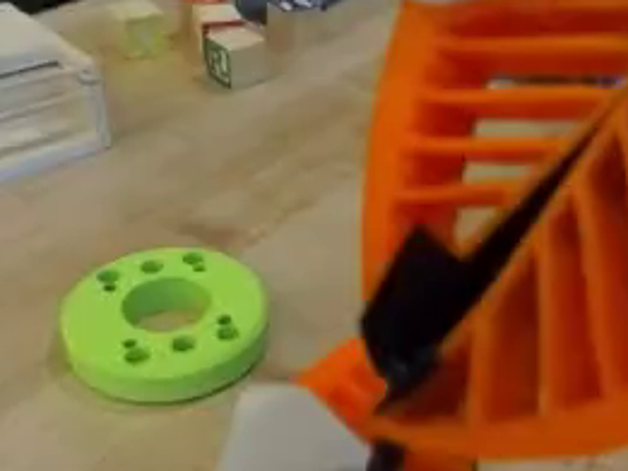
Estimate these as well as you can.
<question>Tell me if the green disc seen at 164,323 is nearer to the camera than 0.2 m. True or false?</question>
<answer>False.</answer>
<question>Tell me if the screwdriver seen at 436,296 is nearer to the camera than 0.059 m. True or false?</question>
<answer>False.</answer>
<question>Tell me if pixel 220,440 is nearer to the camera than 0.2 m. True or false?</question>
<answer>False.</answer>
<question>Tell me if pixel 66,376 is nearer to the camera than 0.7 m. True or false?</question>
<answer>True.</answer>
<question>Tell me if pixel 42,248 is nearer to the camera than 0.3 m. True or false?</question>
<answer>False.</answer>
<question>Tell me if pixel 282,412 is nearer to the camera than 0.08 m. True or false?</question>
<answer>False.</answer>
